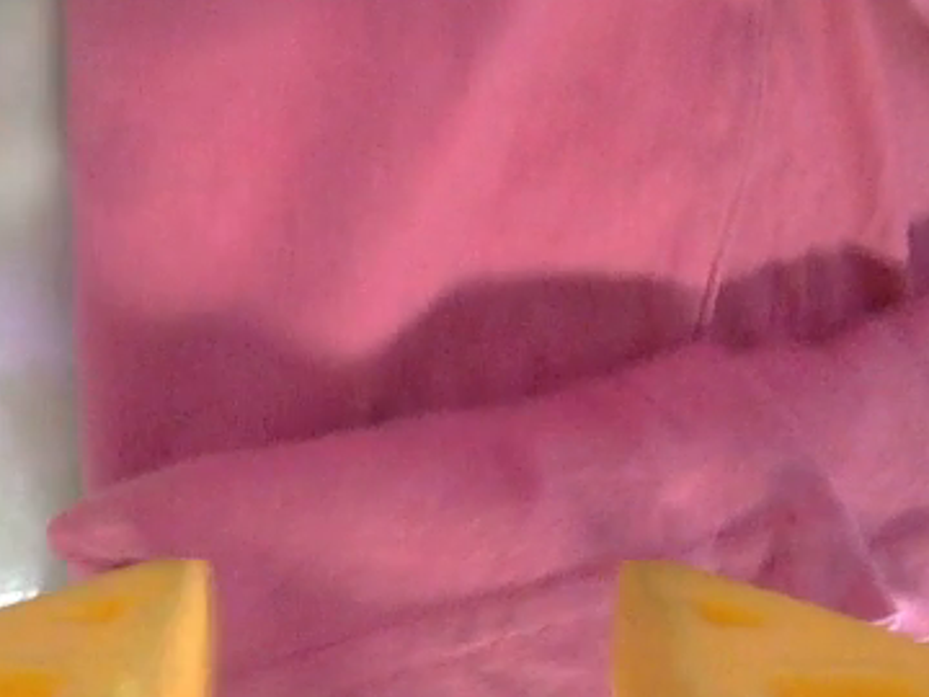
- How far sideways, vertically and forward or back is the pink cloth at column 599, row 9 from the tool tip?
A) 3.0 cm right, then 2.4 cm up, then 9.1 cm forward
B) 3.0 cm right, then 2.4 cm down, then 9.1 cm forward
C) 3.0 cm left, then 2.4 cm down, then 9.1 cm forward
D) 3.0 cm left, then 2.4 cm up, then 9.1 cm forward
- A
